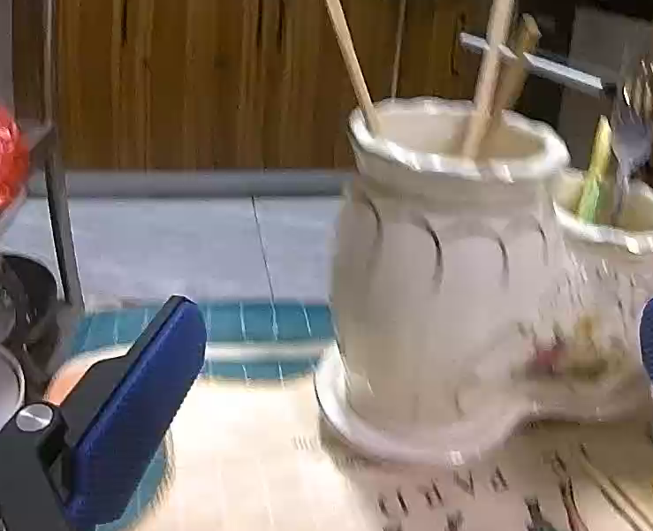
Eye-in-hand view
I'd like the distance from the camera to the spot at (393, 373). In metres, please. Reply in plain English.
About 0.21 m.
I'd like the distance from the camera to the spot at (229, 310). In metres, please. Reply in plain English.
About 0.32 m.
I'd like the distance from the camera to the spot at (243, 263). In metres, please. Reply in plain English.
About 1.40 m.
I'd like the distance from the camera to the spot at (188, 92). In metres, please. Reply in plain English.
About 1.51 m.
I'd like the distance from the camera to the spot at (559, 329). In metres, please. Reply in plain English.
About 0.21 m.
